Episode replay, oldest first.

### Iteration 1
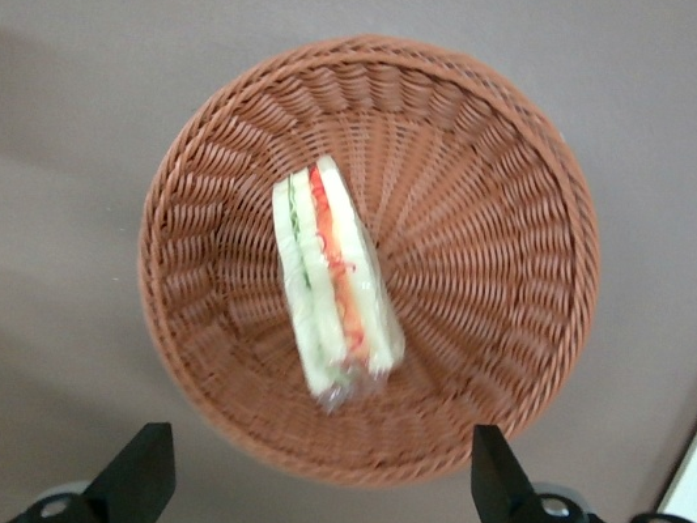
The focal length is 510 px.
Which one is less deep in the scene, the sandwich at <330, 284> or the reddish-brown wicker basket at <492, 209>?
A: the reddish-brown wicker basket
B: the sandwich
B

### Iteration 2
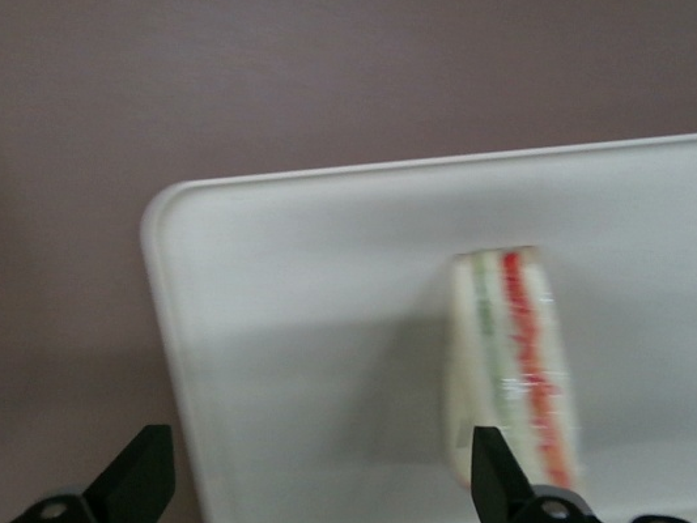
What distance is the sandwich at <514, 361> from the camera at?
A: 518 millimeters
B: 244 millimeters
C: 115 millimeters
B
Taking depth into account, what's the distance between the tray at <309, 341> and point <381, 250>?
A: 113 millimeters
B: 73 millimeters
B
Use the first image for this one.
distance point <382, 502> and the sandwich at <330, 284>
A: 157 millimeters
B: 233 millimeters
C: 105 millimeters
B
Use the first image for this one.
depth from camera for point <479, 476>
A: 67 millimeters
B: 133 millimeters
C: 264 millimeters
B

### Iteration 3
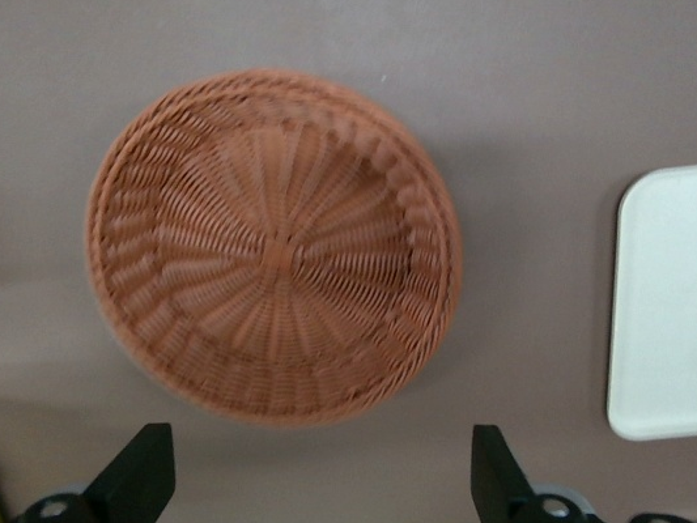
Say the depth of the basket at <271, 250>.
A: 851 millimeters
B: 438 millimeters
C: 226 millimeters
B
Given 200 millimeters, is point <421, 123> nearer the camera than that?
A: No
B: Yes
A
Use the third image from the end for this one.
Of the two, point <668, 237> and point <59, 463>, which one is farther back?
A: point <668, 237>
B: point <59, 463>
B
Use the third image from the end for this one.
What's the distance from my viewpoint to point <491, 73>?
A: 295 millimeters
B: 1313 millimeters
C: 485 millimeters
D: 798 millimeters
A
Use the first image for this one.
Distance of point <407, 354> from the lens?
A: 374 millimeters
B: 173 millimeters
A
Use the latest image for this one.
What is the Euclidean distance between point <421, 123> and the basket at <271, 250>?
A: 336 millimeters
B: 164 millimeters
B
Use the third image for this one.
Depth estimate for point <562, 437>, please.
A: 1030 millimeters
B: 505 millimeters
B
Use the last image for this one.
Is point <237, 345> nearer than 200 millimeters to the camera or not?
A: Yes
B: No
B
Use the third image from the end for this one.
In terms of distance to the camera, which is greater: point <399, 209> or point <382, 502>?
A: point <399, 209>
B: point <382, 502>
B
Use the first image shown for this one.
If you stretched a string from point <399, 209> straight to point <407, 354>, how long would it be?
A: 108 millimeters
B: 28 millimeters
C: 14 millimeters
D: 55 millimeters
A
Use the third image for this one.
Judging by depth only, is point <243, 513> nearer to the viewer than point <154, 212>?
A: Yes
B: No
B
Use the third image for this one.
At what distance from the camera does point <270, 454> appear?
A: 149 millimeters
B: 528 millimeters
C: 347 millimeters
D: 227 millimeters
B
